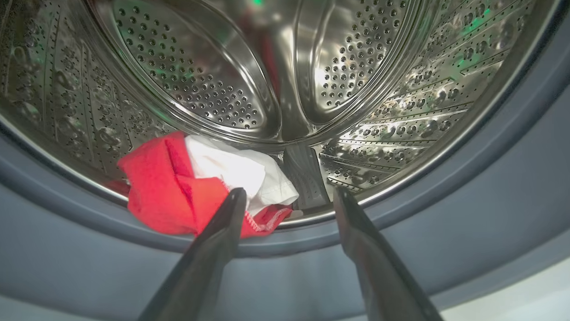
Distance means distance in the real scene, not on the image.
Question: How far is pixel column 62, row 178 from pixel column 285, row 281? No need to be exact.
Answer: 164 mm

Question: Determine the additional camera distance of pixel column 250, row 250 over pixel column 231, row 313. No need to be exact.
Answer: 34 mm

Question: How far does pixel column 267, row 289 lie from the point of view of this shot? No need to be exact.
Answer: 153 mm

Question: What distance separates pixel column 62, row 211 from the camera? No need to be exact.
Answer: 133 mm

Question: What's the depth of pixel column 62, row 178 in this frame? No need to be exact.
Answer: 141 mm

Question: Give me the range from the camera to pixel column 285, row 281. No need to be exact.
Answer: 158 mm

